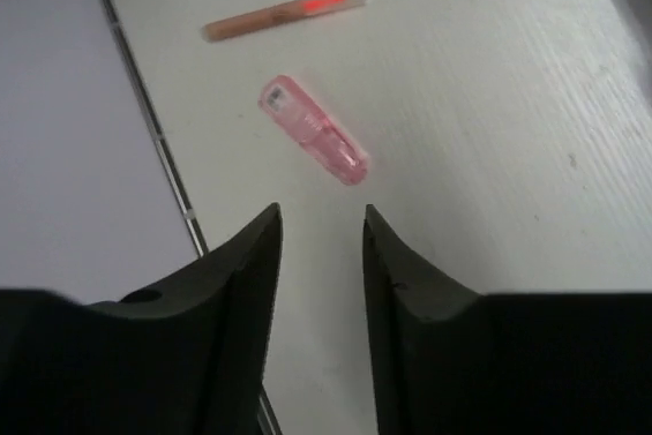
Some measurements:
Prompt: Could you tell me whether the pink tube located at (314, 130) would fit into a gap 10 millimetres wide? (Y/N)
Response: N

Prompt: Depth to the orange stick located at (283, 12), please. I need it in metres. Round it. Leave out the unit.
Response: 0.29

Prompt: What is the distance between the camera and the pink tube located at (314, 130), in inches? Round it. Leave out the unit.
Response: 11

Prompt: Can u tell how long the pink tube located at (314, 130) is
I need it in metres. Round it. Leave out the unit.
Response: 0.09

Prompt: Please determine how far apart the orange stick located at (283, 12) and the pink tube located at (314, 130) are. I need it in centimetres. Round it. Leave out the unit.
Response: 8

